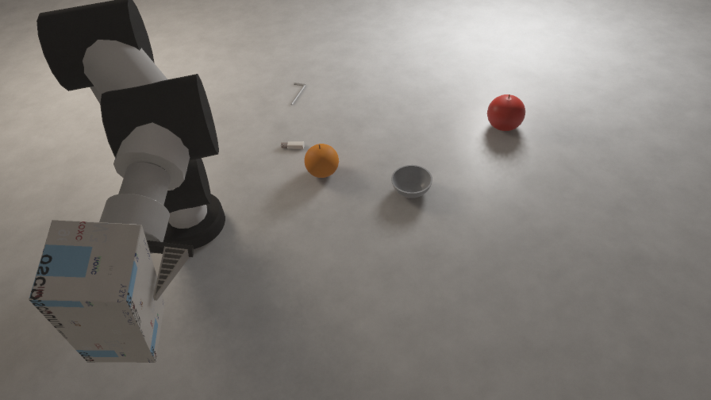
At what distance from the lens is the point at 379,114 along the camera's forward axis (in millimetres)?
1199

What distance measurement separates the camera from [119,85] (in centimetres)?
58.6

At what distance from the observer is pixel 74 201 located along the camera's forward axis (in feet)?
3.472

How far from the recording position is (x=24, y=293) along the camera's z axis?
905mm

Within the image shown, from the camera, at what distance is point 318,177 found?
1044 mm

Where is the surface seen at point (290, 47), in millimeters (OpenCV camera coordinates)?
(-182, -431, 1438)

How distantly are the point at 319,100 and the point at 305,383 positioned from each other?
716 mm

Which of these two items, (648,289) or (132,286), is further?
(648,289)

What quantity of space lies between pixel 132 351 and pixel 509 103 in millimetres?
864

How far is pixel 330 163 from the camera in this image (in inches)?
40.21

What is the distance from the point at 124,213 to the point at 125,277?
0.117 m

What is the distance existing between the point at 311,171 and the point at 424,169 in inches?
8.96

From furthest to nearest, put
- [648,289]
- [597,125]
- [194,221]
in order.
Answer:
[597,125] > [194,221] > [648,289]

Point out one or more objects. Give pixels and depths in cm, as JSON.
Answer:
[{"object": "bowl", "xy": [411, 181], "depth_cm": 103.3}, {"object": "plug", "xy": [293, 145], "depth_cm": 112.4}, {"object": "box", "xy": [100, 290], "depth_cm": 39.7}]

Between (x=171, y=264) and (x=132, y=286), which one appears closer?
(x=132, y=286)

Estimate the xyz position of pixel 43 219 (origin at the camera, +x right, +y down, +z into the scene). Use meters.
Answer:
(-0.630, 0.039, 1.029)

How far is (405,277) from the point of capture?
87.9cm

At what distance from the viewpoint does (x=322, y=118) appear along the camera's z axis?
47.31 inches
